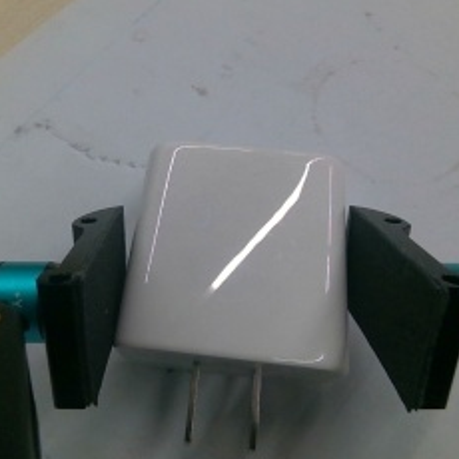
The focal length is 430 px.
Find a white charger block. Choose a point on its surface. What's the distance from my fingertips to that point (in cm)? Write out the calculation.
Where the fingertips would meet: pixel (234, 264), depth ≈ 11.4 cm
White charger block: pixel (234, 304), depth ≈ 8.1 cm
Ahead = object depth − fingertip depth = 8.1 − 11.4 = -3.3 cm
Right of the fingertips ≈ -0.3 cm
Down from the fingertips ≈ 0.5 cm
Total distance = √(ahead² + right² + down²) = √((-3.3)² + (-0.3)² + 0.5²) = 3.4 cm
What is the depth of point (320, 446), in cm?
9.9
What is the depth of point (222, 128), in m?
0.136
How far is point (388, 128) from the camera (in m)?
0.135
